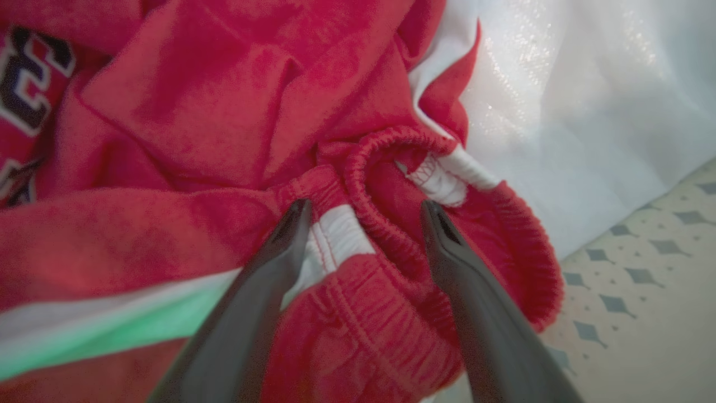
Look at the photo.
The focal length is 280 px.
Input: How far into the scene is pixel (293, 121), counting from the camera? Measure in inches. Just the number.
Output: 4
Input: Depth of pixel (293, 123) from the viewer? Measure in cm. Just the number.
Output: 10
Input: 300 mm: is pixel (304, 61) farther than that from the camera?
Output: no
